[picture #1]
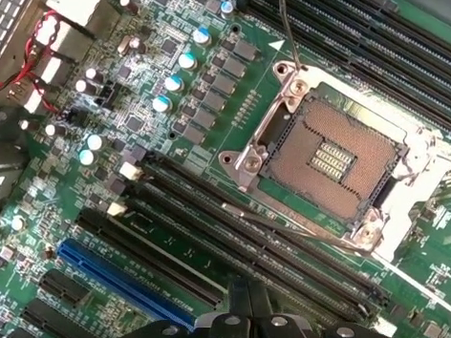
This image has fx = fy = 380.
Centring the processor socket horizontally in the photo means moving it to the left.
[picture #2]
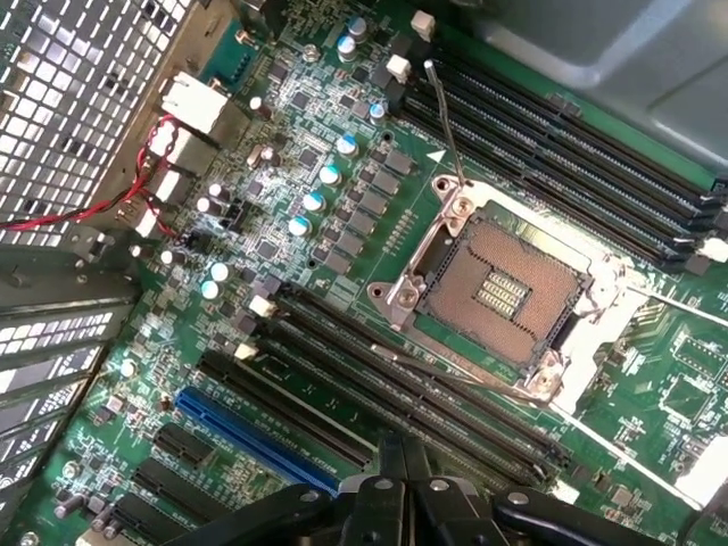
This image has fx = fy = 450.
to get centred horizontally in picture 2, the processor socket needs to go left.
